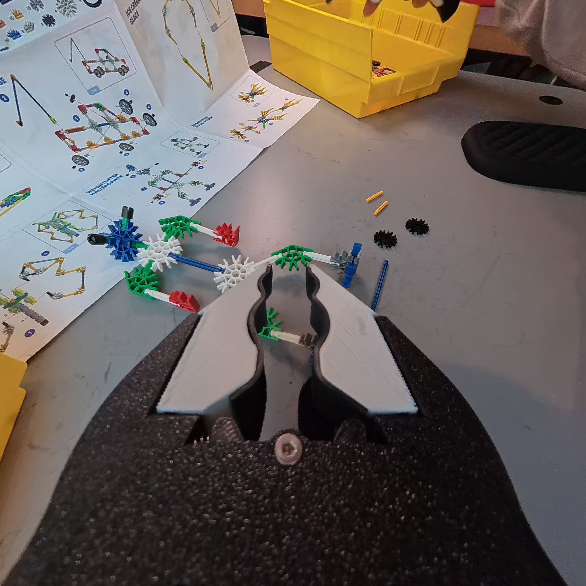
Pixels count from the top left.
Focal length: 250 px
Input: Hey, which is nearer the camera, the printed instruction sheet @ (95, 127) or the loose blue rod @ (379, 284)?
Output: The loose blue rod is closest.
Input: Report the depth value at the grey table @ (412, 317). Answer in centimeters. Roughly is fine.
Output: Around 20cm.
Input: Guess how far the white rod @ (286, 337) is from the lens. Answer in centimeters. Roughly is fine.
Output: It's 18cm away.
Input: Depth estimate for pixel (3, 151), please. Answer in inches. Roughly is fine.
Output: It's roughly 11in from the lens.
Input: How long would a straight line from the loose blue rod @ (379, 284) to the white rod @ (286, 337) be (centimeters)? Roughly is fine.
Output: 10cm
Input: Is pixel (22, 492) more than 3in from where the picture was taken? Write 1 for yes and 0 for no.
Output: 1
